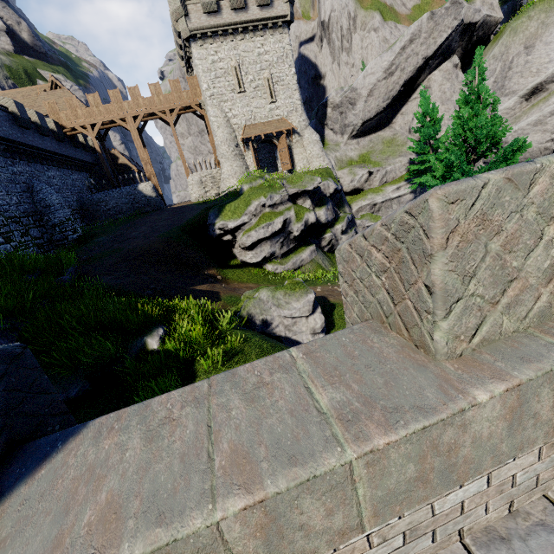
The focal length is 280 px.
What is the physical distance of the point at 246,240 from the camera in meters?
17.9

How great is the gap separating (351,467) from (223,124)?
1273 inches

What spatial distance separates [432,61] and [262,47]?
62.9 ft

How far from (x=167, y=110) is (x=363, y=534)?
119ft

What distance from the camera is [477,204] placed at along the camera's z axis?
1.35 m

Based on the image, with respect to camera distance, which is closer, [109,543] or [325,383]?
[109,543]

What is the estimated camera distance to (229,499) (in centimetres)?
117

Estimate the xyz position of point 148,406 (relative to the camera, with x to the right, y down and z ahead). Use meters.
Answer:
(-0.85, 0.86, 1.84)

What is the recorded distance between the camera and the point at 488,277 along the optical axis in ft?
4.92

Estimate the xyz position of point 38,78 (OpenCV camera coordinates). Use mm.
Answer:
(-58490, -48724, 67938)

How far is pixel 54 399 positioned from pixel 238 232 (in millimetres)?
16401

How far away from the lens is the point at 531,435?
1529 millimetres

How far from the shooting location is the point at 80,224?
27766mm

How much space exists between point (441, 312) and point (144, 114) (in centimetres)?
3614

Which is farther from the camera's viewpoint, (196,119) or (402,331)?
(196,119)

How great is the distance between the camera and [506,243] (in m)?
1.46

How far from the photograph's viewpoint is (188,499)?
1211 millimetres

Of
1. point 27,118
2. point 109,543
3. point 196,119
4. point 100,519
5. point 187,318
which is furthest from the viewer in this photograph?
point 196,119

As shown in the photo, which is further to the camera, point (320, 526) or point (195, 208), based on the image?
point (195, 208)

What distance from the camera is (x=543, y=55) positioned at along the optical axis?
26.7 meters

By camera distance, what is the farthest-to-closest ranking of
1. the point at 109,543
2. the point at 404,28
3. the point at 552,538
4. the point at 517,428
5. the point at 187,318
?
1. the point at 404,28
2. the point at 187,318
3. the point at 552,538
4. the point at 517,428
5. the point at 109,543

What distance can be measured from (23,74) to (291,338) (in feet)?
314

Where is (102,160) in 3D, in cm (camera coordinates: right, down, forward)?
(-1853, -1237, 2942)
